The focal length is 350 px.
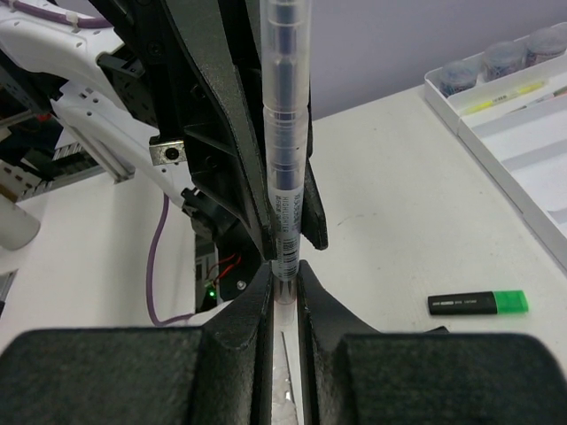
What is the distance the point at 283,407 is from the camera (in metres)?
0.404

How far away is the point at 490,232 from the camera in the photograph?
46.5cm

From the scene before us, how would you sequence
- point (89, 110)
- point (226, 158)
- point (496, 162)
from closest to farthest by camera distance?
point (226, 158), point (89, 110), point (496, 162)

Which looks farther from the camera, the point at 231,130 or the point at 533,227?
the point at 533,227

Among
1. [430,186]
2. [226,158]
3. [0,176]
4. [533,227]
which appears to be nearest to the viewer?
[226,158]

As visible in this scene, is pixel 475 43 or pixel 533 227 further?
pixel 475 43

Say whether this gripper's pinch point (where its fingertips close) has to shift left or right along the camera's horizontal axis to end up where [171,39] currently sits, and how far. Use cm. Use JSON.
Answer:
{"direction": "left", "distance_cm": 4.4}

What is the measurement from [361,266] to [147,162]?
1.030ft

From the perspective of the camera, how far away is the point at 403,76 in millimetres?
710

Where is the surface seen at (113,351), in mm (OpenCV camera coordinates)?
(-17, 13, 33)

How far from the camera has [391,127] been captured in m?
0.630

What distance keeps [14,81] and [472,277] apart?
0.583 meters

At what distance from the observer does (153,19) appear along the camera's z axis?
132 mm

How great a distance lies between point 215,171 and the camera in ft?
0.501

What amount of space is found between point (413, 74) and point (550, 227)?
1.412 feet

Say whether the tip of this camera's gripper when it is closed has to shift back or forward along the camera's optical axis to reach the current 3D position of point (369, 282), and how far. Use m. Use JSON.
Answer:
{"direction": "forward", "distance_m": 0.321}

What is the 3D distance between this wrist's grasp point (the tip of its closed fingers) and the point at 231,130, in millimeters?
63

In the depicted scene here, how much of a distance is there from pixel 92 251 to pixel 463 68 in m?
0.747

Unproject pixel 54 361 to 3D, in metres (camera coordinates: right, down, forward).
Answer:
(-0.022, 0.013, 0.032)

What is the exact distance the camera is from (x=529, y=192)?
0.477 meters

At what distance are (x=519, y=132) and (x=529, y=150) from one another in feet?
0.237

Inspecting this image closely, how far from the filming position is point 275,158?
0.280 feet

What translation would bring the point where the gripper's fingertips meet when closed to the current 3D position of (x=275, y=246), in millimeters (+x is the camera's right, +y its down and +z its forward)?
(-3, -9, -35)

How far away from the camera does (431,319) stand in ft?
1.380

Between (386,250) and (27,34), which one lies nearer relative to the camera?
(27,34)

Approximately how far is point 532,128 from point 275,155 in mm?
605

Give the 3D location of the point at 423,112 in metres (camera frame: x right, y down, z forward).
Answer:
(0.243, -0.193, 0.632)
